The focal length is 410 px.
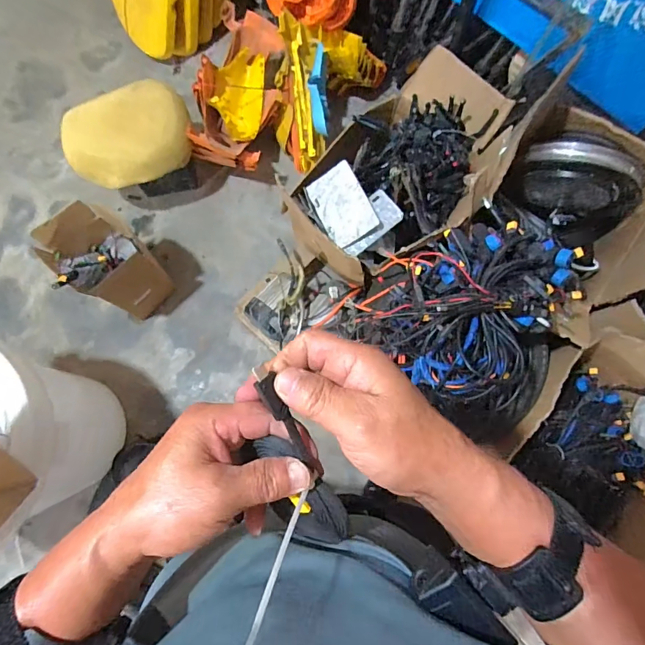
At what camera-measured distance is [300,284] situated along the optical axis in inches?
44.12

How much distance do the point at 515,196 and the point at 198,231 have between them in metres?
0.99

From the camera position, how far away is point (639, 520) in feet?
2.88

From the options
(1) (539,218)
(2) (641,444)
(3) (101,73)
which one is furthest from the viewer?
(3) (101,73)

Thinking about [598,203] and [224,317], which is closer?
[598,203]

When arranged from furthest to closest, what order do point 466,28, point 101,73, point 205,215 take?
point 101,73
point 205,215
point 466,28

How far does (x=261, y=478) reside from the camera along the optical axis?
250 mm

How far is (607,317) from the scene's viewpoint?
3.050 ft

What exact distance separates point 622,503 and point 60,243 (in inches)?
57.00

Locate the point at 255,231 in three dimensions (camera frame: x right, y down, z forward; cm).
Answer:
(-23.1, -31.5, 142.9)

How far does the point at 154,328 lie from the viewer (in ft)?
4.29

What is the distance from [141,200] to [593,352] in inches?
55.71

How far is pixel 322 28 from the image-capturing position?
1.36 metres

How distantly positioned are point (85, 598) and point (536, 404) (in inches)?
33.10

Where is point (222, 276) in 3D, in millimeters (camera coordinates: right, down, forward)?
(-337, -153, 1389)

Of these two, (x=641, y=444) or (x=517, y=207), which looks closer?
(x=641, y=444)

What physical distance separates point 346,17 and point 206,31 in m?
0.51

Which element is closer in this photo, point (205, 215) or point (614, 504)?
point (614, 504)

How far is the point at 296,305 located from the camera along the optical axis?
112.0 cm

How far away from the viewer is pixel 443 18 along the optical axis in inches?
48.40

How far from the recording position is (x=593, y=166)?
0.91 m

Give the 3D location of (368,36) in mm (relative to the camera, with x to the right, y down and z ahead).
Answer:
(155, -959, 1389)

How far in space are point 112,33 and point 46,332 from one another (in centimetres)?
117.0
